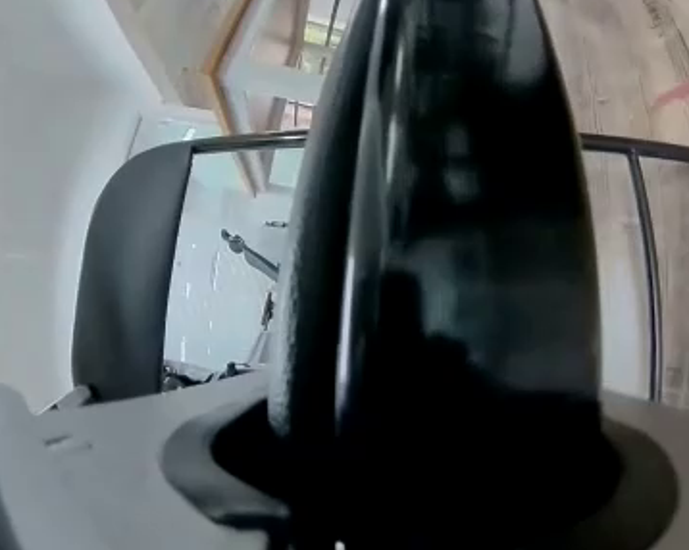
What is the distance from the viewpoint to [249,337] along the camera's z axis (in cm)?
288.0

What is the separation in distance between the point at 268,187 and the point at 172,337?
2.104m

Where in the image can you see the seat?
(127,275)

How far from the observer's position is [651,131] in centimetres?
27.5

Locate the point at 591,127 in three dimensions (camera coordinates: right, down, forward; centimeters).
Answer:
(48.7, -28.7, 39.6)

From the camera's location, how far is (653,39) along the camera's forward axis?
0.722 ft

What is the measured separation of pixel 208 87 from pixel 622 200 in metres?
0.836

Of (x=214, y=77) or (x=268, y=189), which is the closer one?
(x=214, y=77)

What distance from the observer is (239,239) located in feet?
8.315

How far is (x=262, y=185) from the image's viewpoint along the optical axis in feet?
4.388

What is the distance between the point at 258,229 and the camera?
281.7 centimetres

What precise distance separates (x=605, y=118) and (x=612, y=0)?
0.296 meters

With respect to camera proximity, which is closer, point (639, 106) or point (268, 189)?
point (639, 106)

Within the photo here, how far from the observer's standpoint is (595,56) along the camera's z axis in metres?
0.352

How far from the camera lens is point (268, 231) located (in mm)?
2841

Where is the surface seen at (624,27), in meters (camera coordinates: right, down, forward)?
(0.529, -0.479, 0.268)

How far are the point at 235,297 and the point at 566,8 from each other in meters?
3.031
